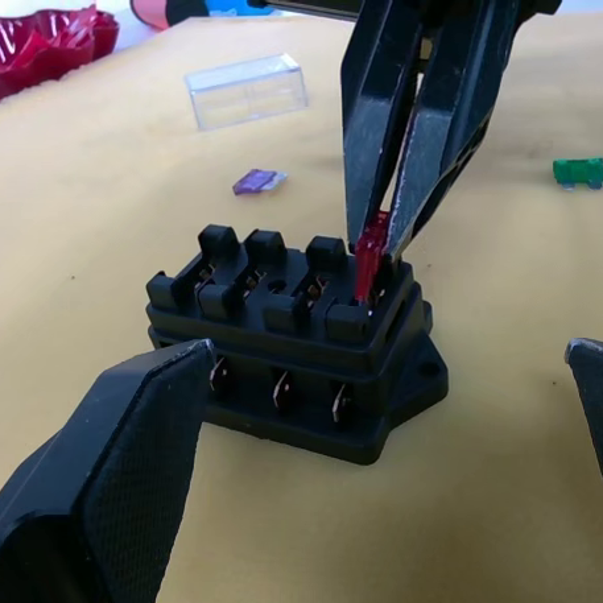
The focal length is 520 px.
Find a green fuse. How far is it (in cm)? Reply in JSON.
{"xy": [589, 170], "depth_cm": 20.2}
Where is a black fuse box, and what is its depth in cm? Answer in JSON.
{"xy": [319, 372], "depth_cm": 11.8}
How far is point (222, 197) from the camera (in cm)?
23.3
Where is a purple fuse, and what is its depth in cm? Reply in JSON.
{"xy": [257, 181], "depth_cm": 23.5}
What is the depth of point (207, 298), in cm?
12.4
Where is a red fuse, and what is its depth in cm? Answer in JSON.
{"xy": [372, 240], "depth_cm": 11.4}
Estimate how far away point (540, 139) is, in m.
0.235
